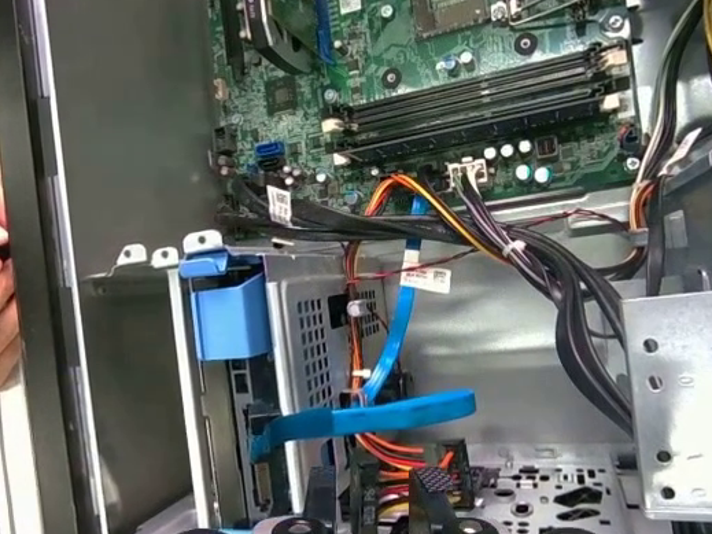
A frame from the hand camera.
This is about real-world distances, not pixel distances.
* **point-to-point distance pixel 268,466–pixel 513,295:** 179 millimetres.
* **measured depth of pixel 513,295:** 317 millimetres.
* **3D distance between pixel 200,37 and pixel 436,207:** 209 millimetres.
* **depth to pixel 612,515:** 238 millimetres.
* **pixel 436,207 vs pixel 63,428 farther:** Pixel 436,207.
* **depth diff pixel 200,37 - pixel 25,140:** 147 millimetres.
